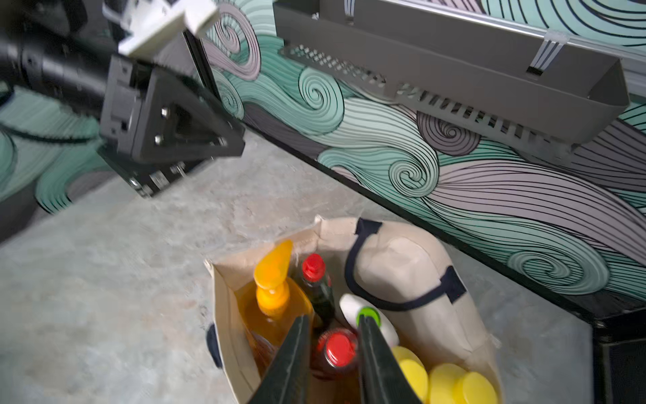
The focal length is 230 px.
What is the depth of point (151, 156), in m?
0.184
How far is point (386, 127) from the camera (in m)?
0.510
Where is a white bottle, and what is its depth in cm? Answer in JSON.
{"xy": [353, 306], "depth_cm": 28.8}
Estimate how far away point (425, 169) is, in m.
0.515
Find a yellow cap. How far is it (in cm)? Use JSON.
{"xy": [270, 274], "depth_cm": 22.8}
